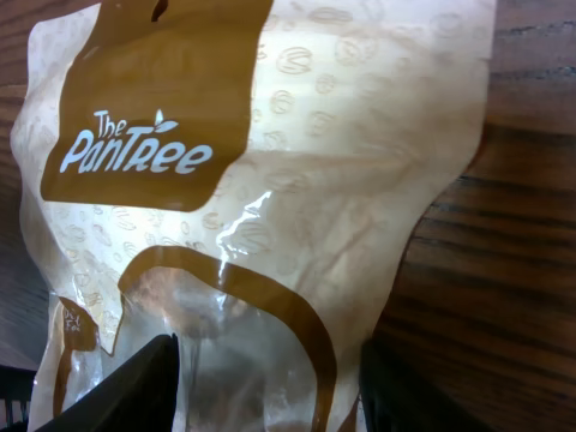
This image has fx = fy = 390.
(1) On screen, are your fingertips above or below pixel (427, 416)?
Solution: In the picture, the fingertips are above pixel (427, 416).
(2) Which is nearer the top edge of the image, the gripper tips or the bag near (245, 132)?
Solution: The bag near (245, 132) is nearer the top of the image than the gripper tips.
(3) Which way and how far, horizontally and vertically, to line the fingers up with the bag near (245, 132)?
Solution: The offset is 6 mm left and 53 mm up.
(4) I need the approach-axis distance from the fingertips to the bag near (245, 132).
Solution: 10 mm more.
